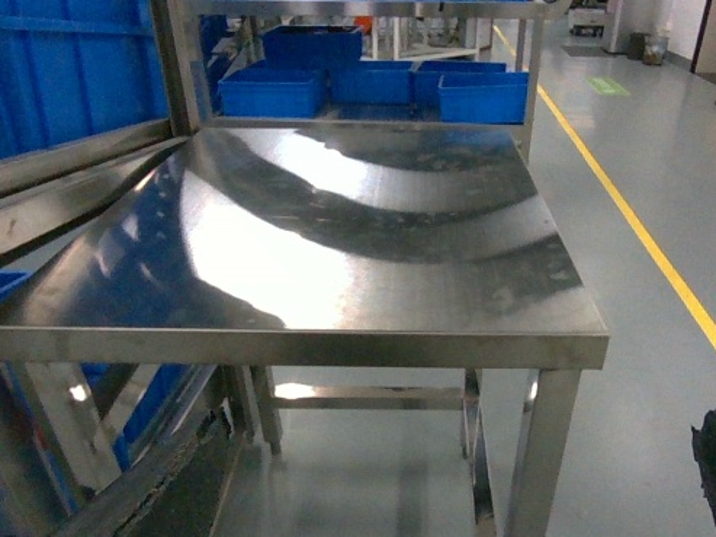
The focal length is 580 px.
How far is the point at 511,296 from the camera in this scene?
0.532 meters

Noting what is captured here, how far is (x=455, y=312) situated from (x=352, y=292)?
0.332ft

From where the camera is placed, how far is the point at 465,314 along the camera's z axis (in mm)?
508

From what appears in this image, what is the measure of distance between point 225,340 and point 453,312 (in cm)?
19.8

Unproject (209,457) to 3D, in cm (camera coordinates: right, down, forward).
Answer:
(-2.3, 2.9, 9.1)

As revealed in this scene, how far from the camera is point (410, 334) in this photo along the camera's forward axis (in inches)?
19.18

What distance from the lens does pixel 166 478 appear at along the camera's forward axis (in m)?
0.079

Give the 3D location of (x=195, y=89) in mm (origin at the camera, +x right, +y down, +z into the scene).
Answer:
(-273, -303, 1024)

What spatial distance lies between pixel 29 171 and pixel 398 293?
1.470 feet

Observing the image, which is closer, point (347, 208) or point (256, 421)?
point (347, 208)

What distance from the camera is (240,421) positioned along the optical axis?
1382 millimetres

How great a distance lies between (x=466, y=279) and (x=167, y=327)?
0.276m

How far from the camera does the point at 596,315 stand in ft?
1.621

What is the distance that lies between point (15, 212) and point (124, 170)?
237 millimetres

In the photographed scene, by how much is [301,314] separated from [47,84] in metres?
0.522

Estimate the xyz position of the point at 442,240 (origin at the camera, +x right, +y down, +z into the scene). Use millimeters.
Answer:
(94, -31, 649)

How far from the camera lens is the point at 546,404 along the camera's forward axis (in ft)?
1.709

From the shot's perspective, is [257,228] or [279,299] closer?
[279,299]

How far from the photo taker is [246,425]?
1.385 metres

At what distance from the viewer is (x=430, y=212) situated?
28.41 inches

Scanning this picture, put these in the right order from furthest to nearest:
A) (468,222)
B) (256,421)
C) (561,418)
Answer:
1. (256,421)
2. (468,222)
3. (561,418)

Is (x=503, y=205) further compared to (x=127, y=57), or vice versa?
(x=127, y=57)

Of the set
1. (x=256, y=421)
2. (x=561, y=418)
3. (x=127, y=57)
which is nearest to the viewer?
(x=561, y=418)
